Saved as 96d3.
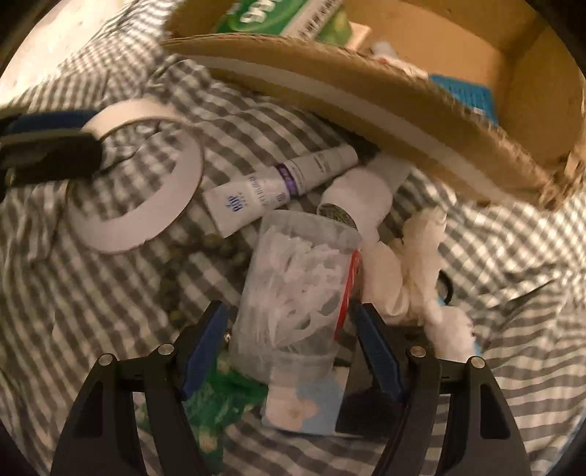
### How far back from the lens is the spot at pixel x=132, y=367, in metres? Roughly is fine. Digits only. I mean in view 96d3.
0.06

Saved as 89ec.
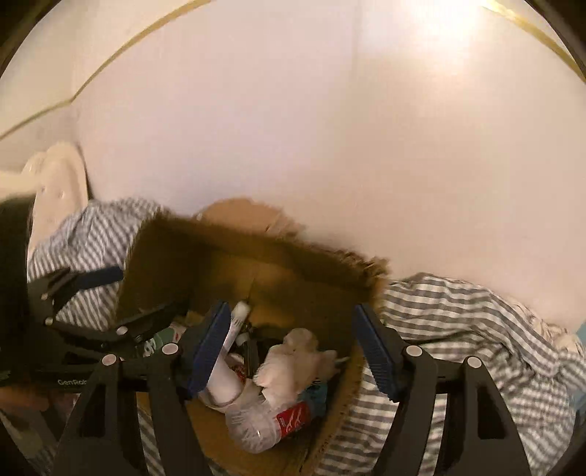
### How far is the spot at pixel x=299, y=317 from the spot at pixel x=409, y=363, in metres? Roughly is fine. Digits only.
0.20

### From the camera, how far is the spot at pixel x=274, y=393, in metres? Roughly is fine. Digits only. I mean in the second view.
0.18

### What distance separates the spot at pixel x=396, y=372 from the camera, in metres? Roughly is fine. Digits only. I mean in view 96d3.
0.06

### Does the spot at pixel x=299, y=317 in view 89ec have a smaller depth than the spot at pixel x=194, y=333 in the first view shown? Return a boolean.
false

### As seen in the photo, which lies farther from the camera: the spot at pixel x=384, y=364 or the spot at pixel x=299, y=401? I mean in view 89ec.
spot at pixel x=299, y=401

